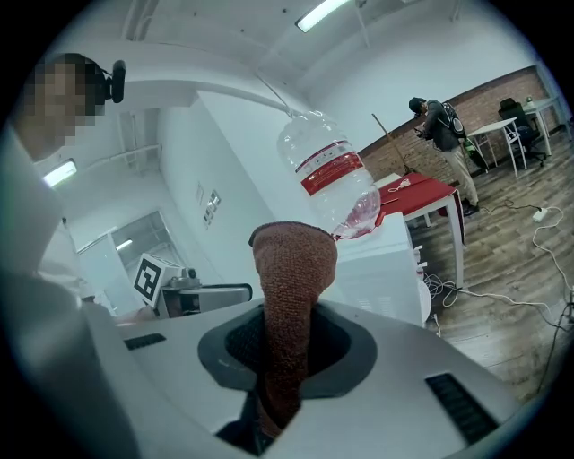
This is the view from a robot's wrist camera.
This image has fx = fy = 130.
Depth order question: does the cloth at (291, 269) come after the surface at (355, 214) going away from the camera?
No.
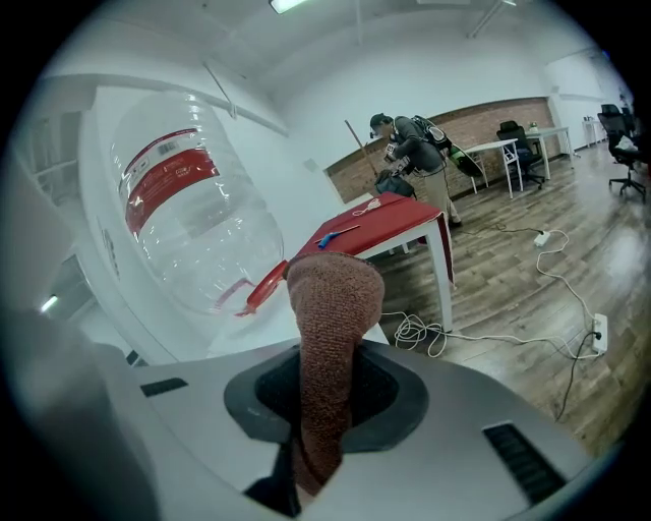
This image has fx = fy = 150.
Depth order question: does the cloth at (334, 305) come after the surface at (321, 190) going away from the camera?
No.
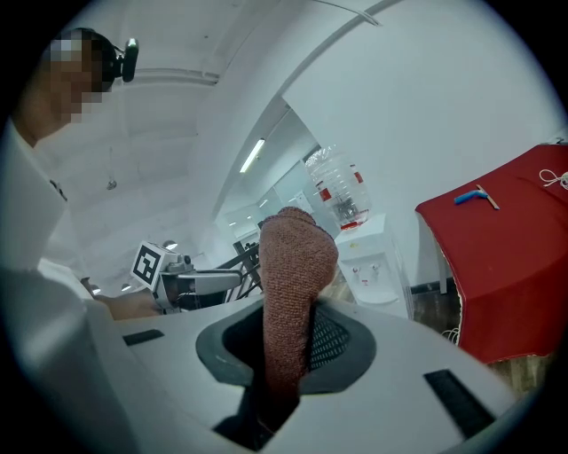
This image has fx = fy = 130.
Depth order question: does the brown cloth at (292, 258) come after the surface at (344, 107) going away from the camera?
No.
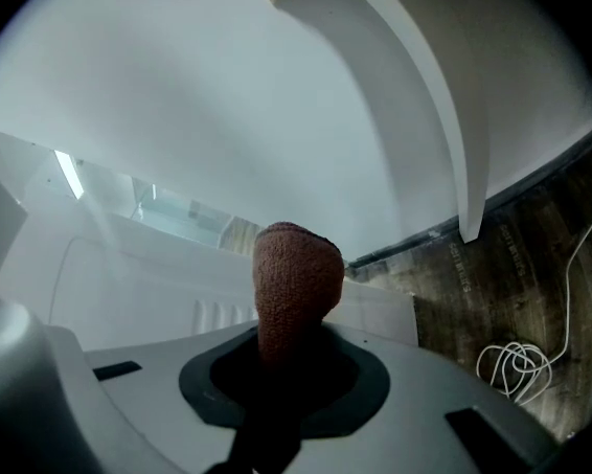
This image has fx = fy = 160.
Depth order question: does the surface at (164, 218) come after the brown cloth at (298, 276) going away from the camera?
Yes.
